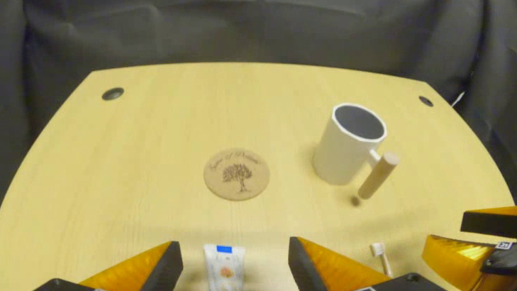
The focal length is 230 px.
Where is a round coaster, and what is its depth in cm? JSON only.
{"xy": [237, 173], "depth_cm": 32.8}
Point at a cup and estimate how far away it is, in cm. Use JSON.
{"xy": [345, 138], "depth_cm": 26.6}
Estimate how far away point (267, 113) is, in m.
0.451
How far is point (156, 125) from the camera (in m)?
0.416
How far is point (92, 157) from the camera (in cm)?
34.7
